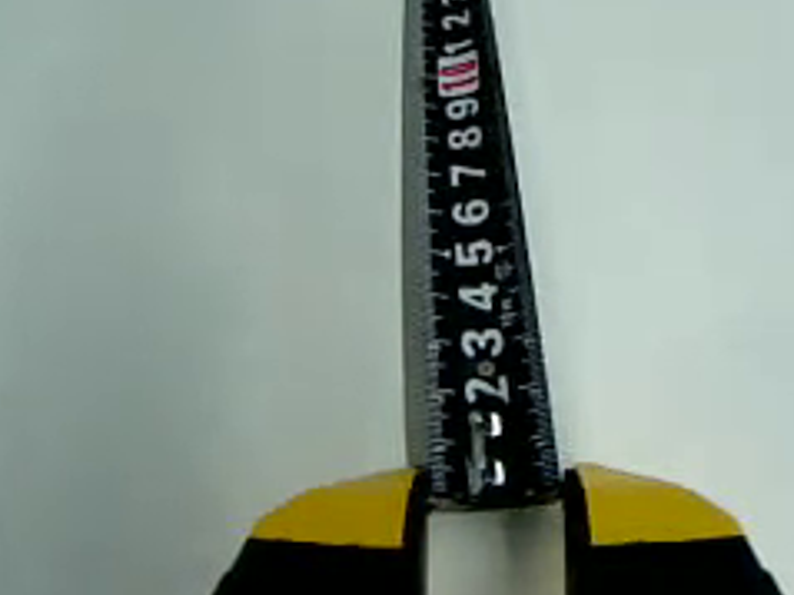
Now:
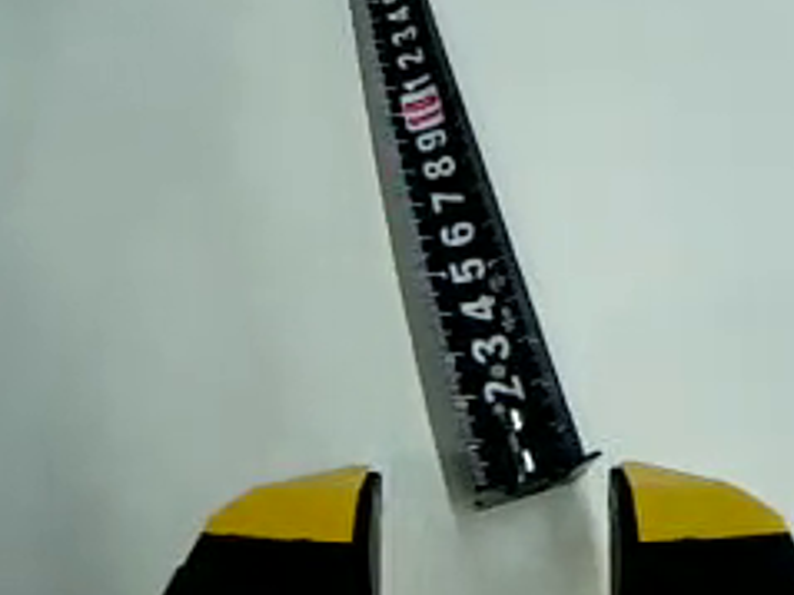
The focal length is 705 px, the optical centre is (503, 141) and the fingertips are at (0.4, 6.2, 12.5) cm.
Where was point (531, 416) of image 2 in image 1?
[512, 423]
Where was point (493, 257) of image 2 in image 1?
[503, 242]
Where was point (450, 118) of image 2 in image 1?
[485, 86]
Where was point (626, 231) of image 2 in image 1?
[658, 235]
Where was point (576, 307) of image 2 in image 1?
[589, 309]
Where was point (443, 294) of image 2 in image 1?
[442, 275]
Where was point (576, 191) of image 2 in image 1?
[611, 185]
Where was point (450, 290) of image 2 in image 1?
[450, 272]
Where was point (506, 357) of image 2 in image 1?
[497, 354]
